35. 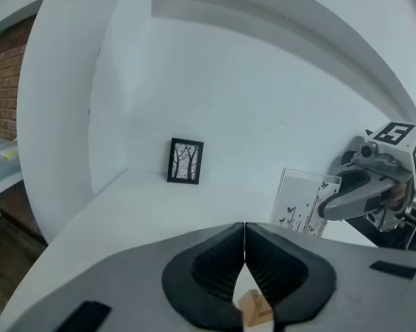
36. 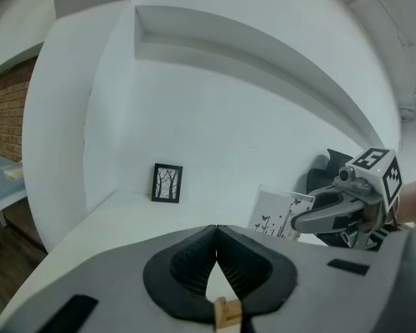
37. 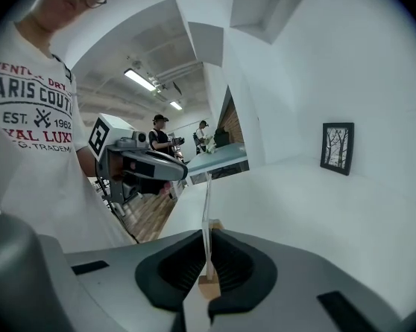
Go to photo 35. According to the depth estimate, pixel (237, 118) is 19.1 in from the camera.
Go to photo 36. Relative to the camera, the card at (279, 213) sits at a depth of 5.8 in.
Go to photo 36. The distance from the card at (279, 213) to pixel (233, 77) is 22.0 in.
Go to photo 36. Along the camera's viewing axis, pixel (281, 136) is 22.2 in out.
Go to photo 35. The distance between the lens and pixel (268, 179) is 22.5 in.
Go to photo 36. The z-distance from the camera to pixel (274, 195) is 5.8 in.
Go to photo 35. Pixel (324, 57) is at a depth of 14.9 in.
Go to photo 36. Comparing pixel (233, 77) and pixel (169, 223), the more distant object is pixel (233, 77).
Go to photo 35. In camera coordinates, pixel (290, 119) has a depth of 19.1 in.
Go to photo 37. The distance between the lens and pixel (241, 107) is 25.4 in.
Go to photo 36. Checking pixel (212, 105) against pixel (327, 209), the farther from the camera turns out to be pixel (212, 105).
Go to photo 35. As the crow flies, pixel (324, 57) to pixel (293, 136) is 16.1 in.
